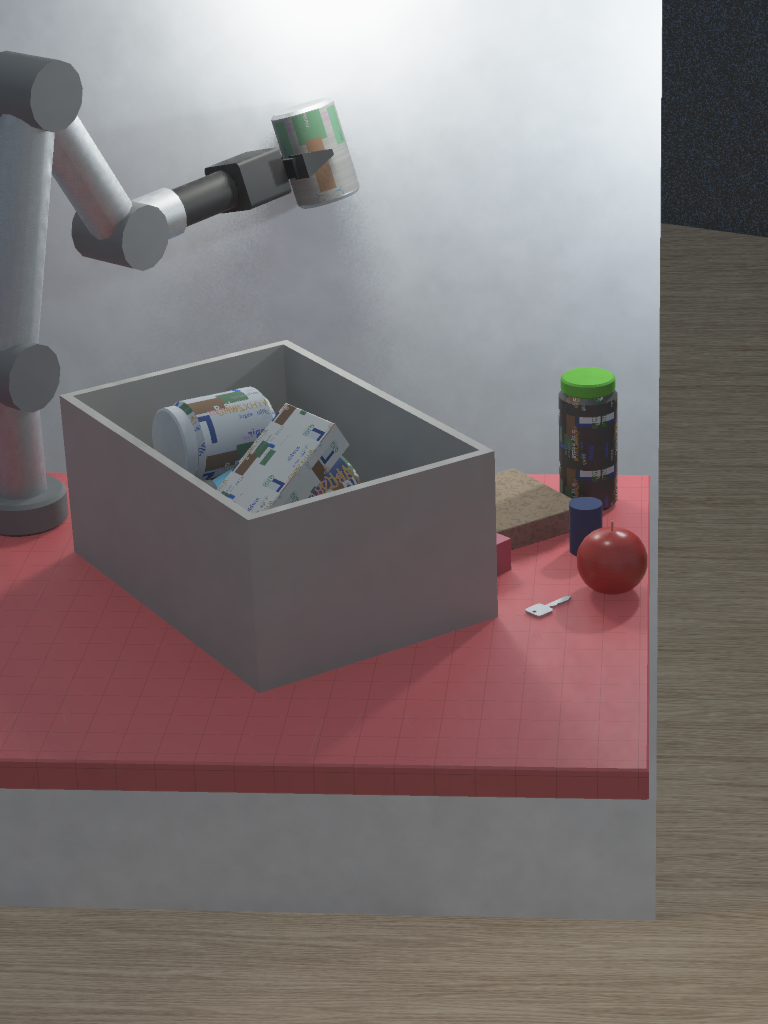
> Please tell me the depth of the jar near x=588, y=435 as seen from the camera. Give it in metres. Round it. Just the number.
2.6
> Could you work out the distance between the point at x=490, y=175 and the jar near x=588, y=435? Give it in metres. Round it. Just the number.
0.5
> For this photo, is the point at x=490, y=175 or the point at x=437, y=622 closer to the camera?
point at x=437, y=622
> Can you measure the cylinder near x=583, y=520 to the point at x=193, y=392? Give it in metres. Round it. Just the number.
0.4
> I'd like the distance from the camera to the point at x=541, y=229. Give it in metres. Round it. Just the number.
2.9
